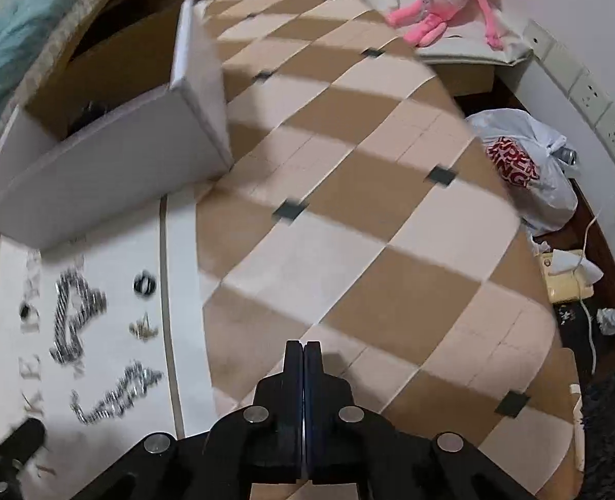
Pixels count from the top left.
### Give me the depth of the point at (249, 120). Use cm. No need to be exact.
20 cm.

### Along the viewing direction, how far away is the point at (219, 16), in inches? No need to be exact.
11 in.

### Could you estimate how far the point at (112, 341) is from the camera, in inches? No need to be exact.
6 in.

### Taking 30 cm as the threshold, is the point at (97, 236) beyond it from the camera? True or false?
False.

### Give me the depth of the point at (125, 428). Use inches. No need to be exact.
5 in.

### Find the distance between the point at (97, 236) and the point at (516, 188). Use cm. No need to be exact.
62 cm.

